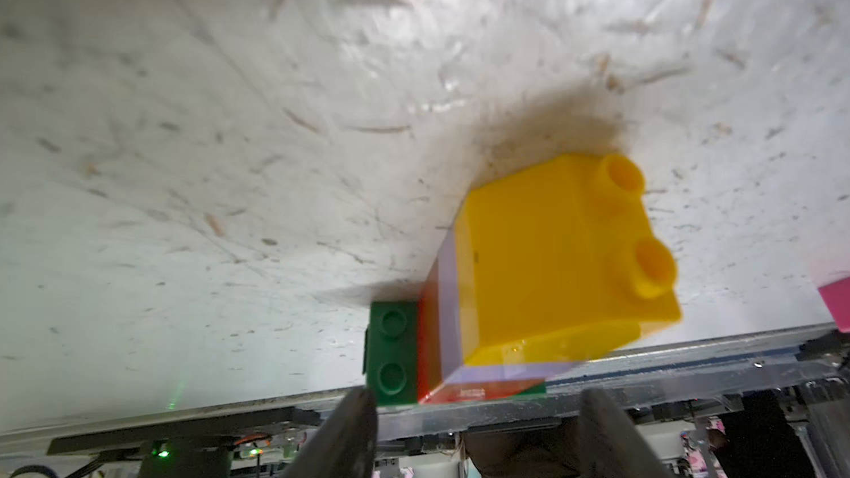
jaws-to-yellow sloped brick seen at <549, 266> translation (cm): 1.3 right, 4.6 up, 0.6 back
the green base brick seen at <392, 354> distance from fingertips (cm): 4.3
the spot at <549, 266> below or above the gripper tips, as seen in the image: above
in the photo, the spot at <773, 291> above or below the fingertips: above
